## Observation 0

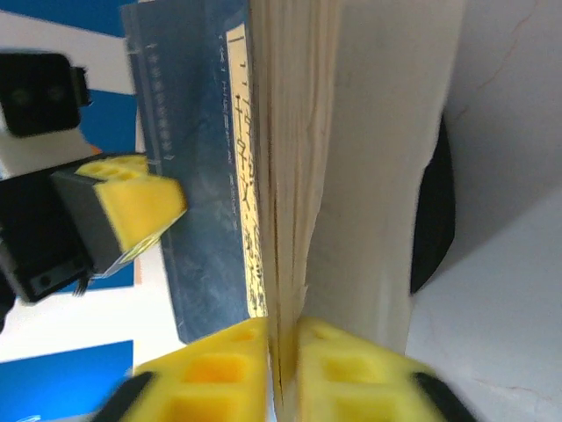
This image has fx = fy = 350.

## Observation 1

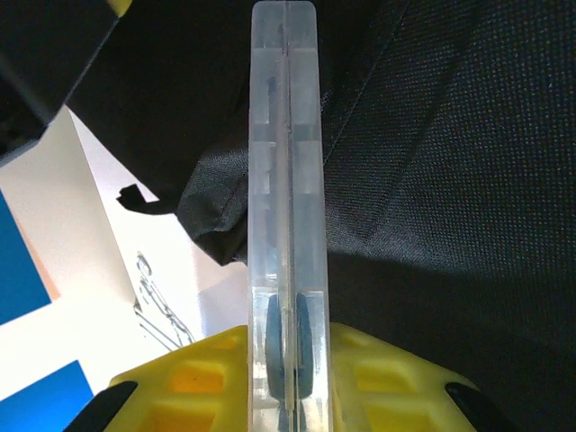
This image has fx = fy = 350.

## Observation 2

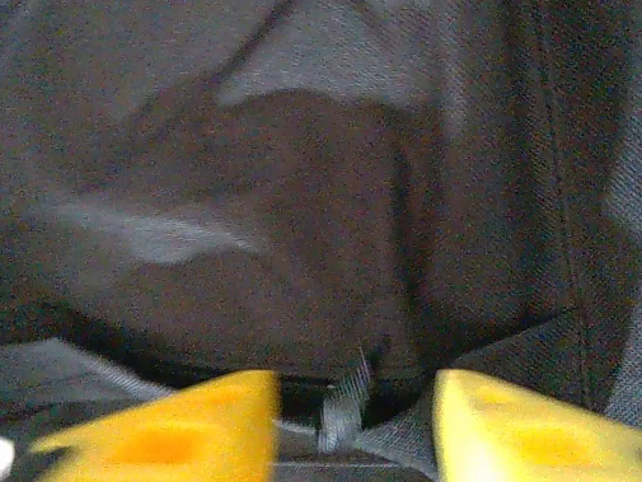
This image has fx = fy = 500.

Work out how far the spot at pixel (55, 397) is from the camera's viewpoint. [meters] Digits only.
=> 0.186
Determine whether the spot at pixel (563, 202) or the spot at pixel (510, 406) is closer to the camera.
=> spot at pixel (510, 406)
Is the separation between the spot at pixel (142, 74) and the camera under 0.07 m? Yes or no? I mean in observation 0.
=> no
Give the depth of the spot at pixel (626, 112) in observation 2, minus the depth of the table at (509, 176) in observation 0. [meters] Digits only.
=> -0.087
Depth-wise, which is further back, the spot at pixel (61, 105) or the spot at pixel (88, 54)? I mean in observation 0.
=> spot at pixel (88, 54)
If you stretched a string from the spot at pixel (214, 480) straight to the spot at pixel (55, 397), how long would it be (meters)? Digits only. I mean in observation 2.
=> 0.150
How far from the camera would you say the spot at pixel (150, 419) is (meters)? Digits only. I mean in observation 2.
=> 0.075
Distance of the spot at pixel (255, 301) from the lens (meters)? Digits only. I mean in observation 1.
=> 0.072
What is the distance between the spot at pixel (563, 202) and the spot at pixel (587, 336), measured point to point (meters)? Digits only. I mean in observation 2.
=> 0.037
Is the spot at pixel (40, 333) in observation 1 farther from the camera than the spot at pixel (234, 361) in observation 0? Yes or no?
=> yes
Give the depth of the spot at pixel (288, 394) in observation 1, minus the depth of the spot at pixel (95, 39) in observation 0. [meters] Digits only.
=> -0.604
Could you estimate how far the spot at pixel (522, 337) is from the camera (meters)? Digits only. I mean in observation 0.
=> 0.205
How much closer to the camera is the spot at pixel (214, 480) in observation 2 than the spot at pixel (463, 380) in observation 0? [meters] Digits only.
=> 0.173
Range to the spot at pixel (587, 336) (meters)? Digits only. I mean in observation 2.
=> 0.133
